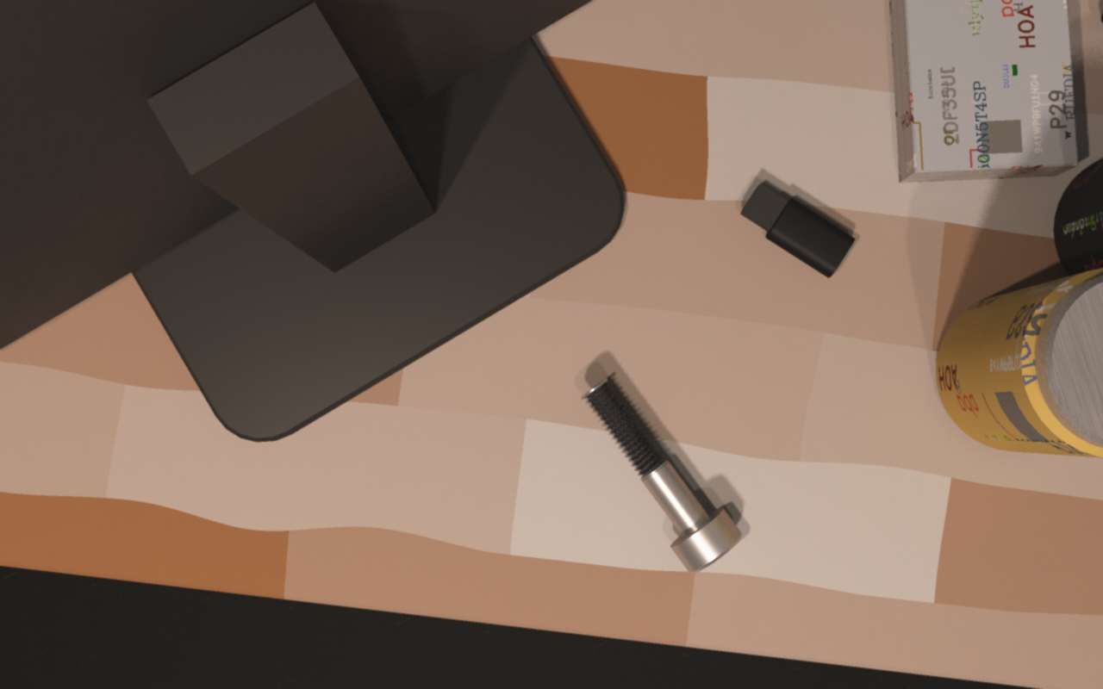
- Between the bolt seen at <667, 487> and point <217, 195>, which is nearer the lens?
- Between point <217, 195> and the bolt seen at <667, 487>, the lens is nearest to point <217, 195>.
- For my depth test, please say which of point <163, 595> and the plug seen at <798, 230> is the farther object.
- Between point <163, 595> and the plug seen at <798, 230>, the more distant from the lens is point <163, 595>.
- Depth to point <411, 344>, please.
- The distance between the lens and point <411, 344> is 67.1 centimeters.
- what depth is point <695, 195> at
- The camera is separated from point <695, 195> by 68.5 centimeters.
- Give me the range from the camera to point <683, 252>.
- In camera coordinates, point <683, 252> has a depth of 68.4 centimeters.
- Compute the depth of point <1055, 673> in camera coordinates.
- The depth of point <1055, 673> is 67.4 centimeters.
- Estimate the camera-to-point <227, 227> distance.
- Relative to the camera, point <227, 227> sits at a depth of 67.4 centimeters.
